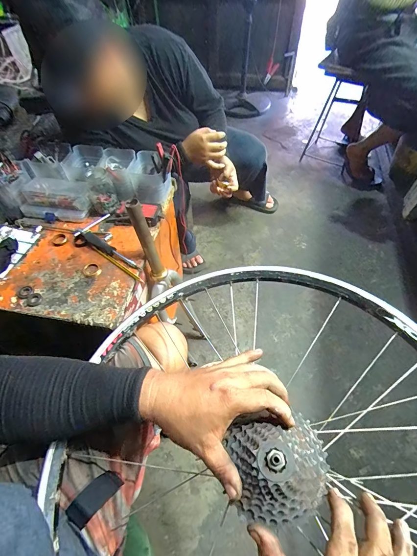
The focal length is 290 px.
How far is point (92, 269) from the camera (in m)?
0.643
